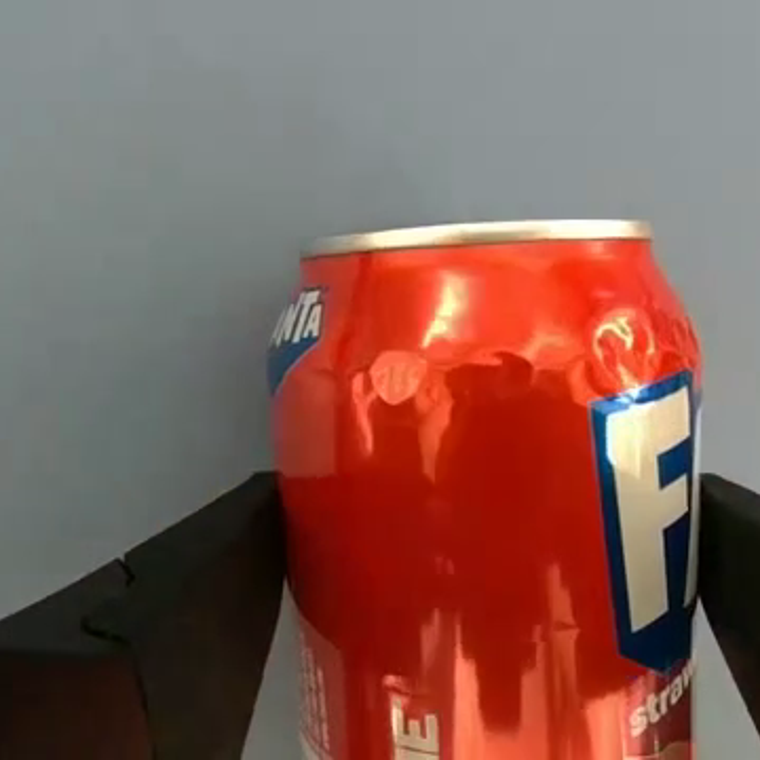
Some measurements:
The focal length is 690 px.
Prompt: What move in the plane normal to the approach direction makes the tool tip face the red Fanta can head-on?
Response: 0.003 m left and 0.014 m up

